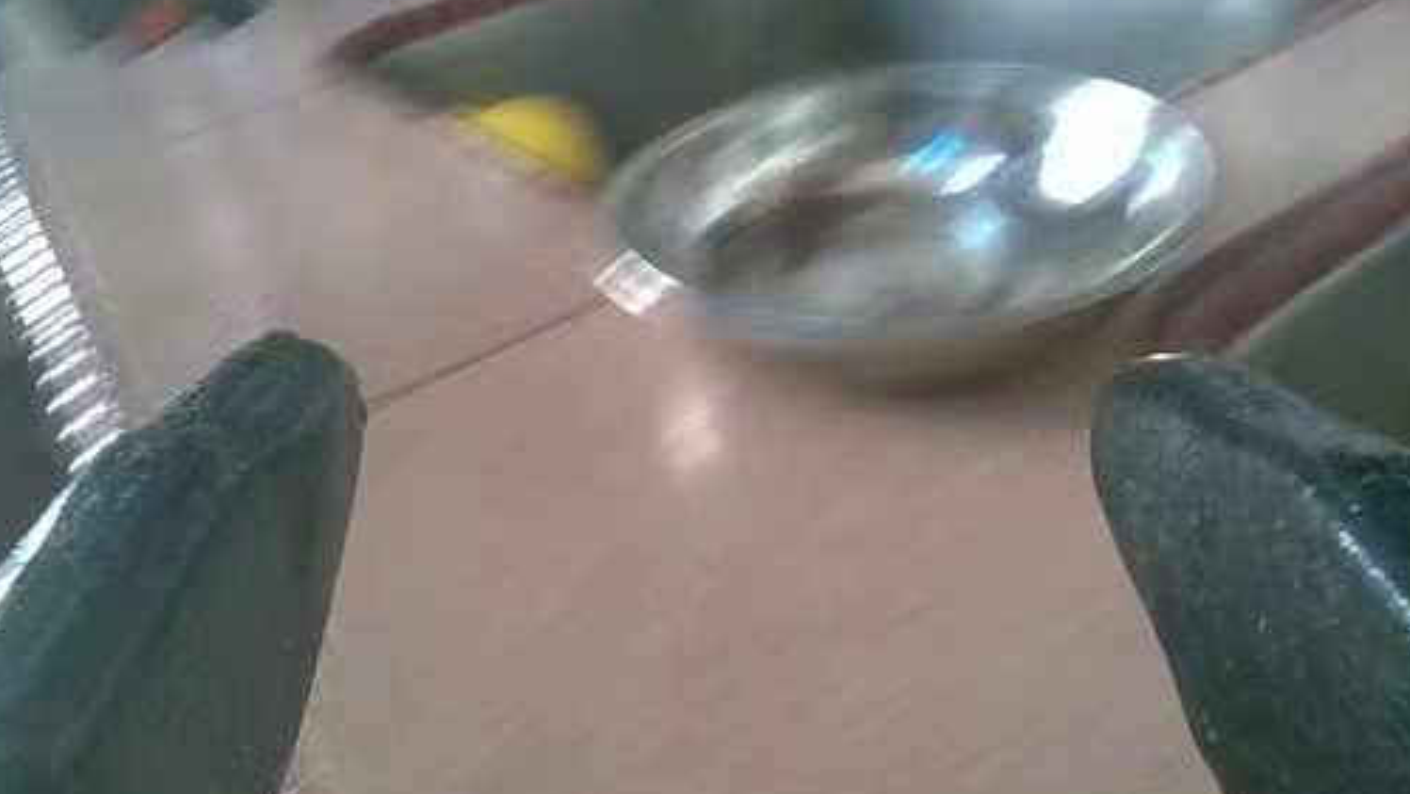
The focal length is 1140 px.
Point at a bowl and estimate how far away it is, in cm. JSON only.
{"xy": [908, 224], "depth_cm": 31.1}
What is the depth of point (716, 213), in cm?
31.3
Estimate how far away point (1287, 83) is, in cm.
35.7
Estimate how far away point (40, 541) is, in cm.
6.6
